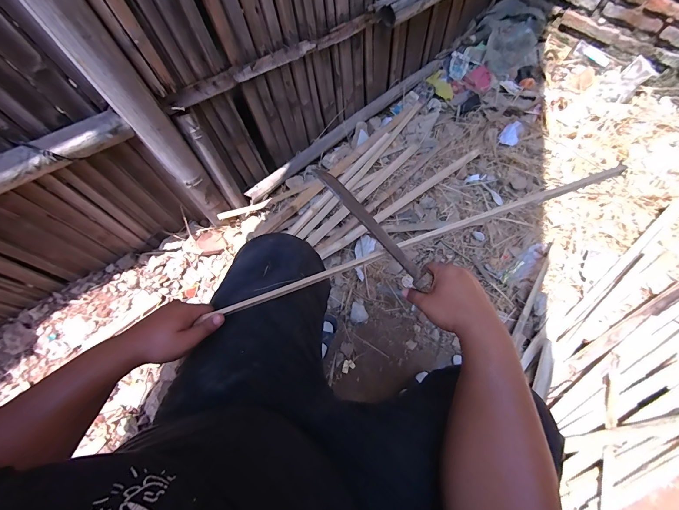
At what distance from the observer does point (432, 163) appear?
1.030 metres

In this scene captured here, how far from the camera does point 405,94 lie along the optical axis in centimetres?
115.5

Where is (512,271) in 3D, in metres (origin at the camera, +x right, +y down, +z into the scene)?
(0.497, 0.049, 0.857)

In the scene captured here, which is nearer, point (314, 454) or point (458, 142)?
point (314, 454)

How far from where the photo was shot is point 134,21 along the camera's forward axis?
1.753 feet

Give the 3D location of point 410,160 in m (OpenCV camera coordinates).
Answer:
(0.245, -0.321, 1.031)

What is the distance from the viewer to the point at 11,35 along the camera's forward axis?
478 millimetres

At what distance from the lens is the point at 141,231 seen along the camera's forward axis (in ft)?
2.823

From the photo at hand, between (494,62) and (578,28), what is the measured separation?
13.54 inches

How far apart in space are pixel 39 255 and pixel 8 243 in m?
0.066

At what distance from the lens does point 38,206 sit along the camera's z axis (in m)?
0.663

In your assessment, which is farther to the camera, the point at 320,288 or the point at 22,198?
the point at 22,198

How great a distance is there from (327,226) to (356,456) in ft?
2.069

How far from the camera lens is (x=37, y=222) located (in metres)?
0.687

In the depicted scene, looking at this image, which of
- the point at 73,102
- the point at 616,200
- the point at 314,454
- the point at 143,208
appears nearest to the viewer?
the point at 314,454

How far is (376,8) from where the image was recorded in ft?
2.777

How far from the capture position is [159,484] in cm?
23.2

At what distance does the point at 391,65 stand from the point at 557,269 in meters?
0.869

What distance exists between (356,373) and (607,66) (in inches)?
57.48

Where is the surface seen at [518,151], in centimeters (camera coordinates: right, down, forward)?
(60.1, -34.6, 100.2)

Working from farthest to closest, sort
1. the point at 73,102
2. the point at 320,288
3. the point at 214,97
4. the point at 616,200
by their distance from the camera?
1. the point at 616,200
2. the point at 214,97
3. the point at 73,102
4. the point at 320,288

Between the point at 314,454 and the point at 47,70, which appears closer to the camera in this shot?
the point at 314,454

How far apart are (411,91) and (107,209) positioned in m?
1.076
